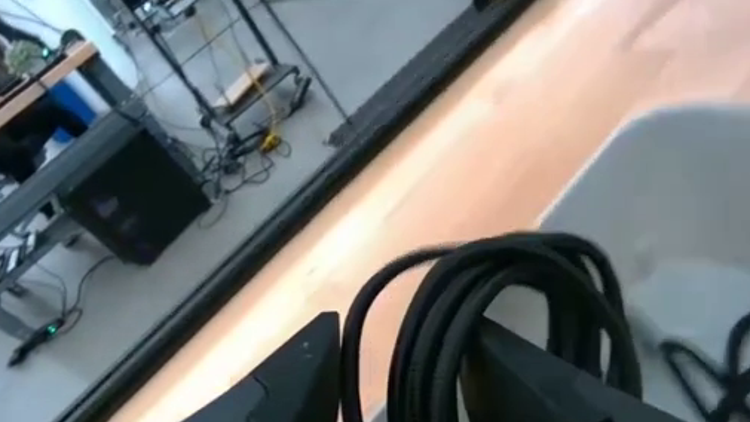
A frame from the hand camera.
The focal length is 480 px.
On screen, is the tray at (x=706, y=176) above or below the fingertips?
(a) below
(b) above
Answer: b
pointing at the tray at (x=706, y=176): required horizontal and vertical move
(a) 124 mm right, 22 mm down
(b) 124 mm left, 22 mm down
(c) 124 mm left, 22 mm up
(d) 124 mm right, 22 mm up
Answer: d
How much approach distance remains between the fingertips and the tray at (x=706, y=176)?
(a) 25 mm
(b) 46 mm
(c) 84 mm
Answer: c
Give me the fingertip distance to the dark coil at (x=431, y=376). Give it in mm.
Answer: 19 mm
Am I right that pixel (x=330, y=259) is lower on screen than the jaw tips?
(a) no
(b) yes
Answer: a
